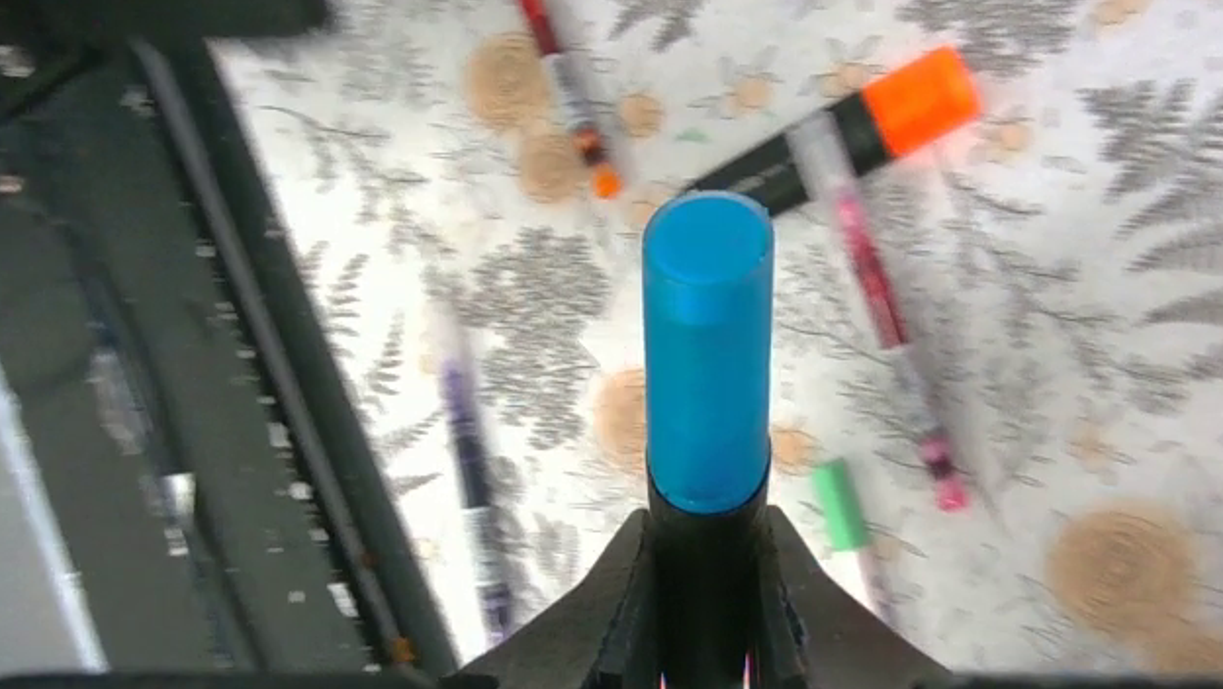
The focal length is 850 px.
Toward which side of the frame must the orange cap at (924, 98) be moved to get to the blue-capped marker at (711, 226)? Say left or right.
left
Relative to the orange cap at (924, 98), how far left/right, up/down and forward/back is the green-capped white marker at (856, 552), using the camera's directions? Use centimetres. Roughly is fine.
2 left, 15 down and 0 forward
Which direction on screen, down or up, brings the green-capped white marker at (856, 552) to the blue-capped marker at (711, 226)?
up
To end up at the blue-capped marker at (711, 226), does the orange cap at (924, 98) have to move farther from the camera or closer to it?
closer
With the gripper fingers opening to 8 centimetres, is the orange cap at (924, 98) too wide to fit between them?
No.
